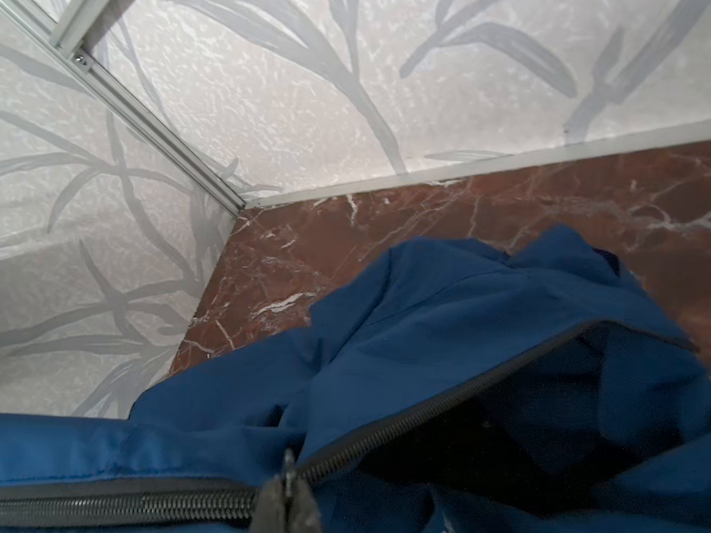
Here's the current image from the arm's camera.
- point <233, 325> depth: 23.0 in.
- point <491, 80> → point <658, 274> length: 9.1 in.
- farther from viewpoint point <471, 237> vs point <652, 212>: Point <471, 237>.
- larger camera distance point <238, 77> or point <658, 274>: Point <238, 77>.
